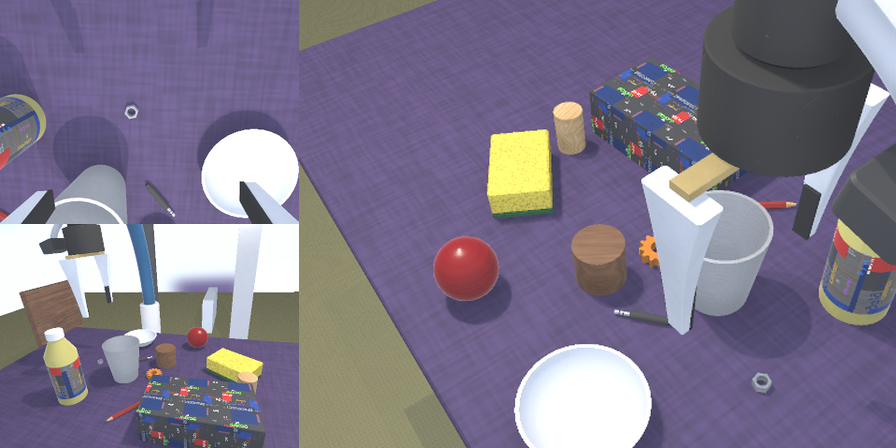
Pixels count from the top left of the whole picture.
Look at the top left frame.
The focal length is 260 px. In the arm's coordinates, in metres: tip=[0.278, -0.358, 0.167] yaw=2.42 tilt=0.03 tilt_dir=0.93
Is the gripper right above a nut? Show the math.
Nut: at (129, 115)
Spot straight below the gripper: (151, 123)
Error right in the image ≈ -0.023 m
Error up in the image ≈ 0.011 m
Image right, in the arm's axes = (cos(yaw), sin(yaw)) = (cos(2.42), sin(2.42)) = (-0.751, 0.661)
Image up, in the arm's axes = (-sin(yaw), cos(yaw)) = (-0.661, -0.751)
Move = error right * image right + error up * image up = -0.023 * (-0.751, 0.661) + 0.011 * (-0.661, -0.751) = (0.010, -0.023) m
New position = tip + move = (0.278, -0.358) + (0.010, -0.023) = (0.288, -0.381) m
Distance to move = sqrt(0.010^2 + (-0.023)^2) = 0.025 m
Lined up (within 0.02 m)? 0.025 >= 0.02, so no
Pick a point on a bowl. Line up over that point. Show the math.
Bowl: at (248, 165)
Spot straight below the gripper: (151, 123)
Error right in the image ≈ 0.106 m
Error up in the image ≈ -0.053 m
Image right, in the arm's axes = (cos(yaw), sin(yaw)) = (cos(2.42), sin(2.42)) = (-0.751, 0.661)
Image up, in the arm's axes = (-sin(yaw), cos(yaw)) = (-0.661, -0.751)
Move = error right * image right + error up * image up = 0.106 * (-0.751, 0.661) + (-0.053) * (-0.661, -0.751) = (-0.045, 0.110) m
New position = tip + move = (0.278, -0.358) + (-0.045, 0.110) = (0.233, -0.248) m
Distance to move = sqrt((-0.045)^2 + 0.110^2) = 0.119 m
Lined up before moving (within 0.02 m)? 0.119 >= 0.02, so no
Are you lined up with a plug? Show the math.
Plug: at (159, 198)
Spot straight below the gripper: (151, 123)
Error right in the image ≈ 0.005 m
Error up in the image ≈ -0.087 m
Image right, in the arm's axes = (cos(yaw), sin(yaw)) = (cos(2.42), sin(2.42)) = (-0.751, 0.661)
Image up, in the arm's axes = (-sin(yaw), cos(yaw)) = (-0.661, -0.751)
Move = error right * image right + error up * image up = 0.005 * (-0.751, 0.661) + (-0.087) * (-0.661, -0.751) = (0.054, 0.069) m
New position = tip + move = (0.278, -0.358) + (0.054, 0.069) = (0.332, -0.289) m
Distance to move = sqrt(0.054^2 + 0.069^2) = 0.088 m
Lined up (within 0.02 m)? 0.088 >= 0.02, so no
